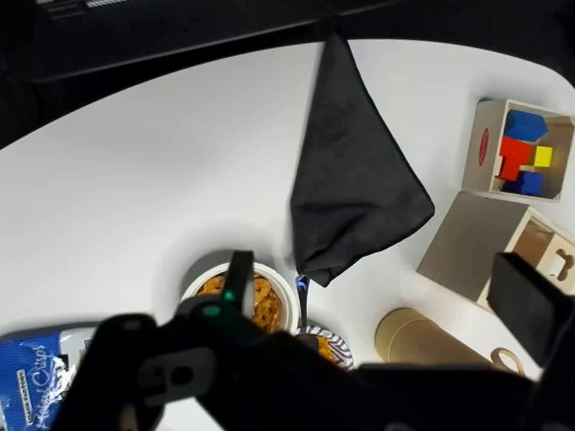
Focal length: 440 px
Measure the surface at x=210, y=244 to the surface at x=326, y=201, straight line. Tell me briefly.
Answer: Roughly 6.8 inches in a straight line.
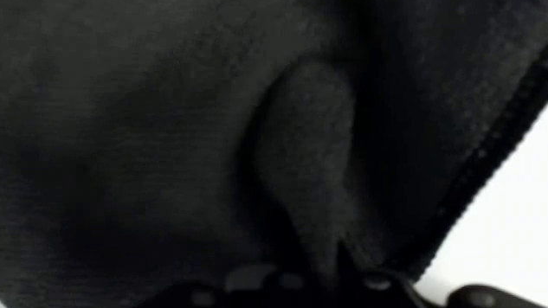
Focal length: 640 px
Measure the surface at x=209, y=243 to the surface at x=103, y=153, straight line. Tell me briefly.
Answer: Roughly 1.6 inches in a straight line.
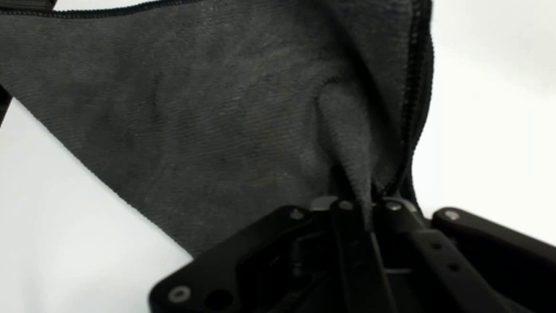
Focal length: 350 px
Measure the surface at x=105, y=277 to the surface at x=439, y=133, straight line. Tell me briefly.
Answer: Roughly 7.9 inches in a straight line.
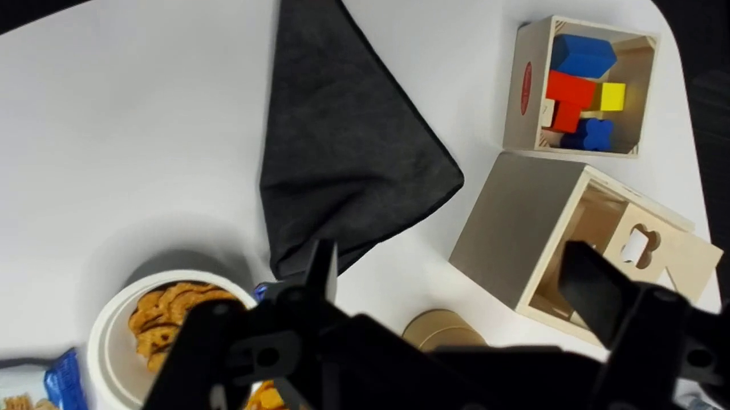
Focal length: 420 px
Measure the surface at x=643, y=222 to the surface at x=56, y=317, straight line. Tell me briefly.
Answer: Roughly 22.8 inches in a straight line.
